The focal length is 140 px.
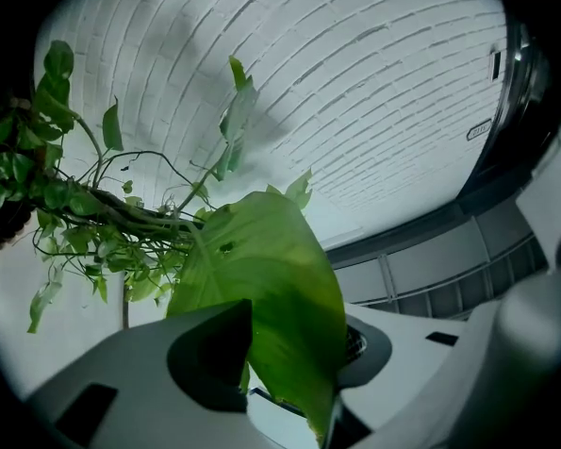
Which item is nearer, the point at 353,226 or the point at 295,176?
the point at 295,176

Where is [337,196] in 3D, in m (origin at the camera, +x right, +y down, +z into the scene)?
(0.398, -0.198, 0.954)

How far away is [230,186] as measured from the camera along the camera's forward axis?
0.737 meters

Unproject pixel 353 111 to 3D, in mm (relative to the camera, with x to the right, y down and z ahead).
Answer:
(279, -438, 433)

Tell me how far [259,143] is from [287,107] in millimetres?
181

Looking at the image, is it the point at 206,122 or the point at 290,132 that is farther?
the point at 290,132

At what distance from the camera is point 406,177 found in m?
0.801

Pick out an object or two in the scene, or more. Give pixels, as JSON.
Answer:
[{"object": "big leaf", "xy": [263, 280]}]

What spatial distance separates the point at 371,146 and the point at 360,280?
1.795m

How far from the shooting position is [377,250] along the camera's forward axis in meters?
1.922

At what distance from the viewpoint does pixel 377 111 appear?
0.421m

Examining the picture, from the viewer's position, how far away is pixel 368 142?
0.563m

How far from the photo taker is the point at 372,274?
1669 mm

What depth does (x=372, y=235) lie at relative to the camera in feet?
6.553

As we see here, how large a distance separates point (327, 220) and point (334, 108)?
97.1cm

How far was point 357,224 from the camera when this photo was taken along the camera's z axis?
146.4 centimetres

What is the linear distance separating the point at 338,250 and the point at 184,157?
2.489 metres

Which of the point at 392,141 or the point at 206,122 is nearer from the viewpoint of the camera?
the point at 206,122
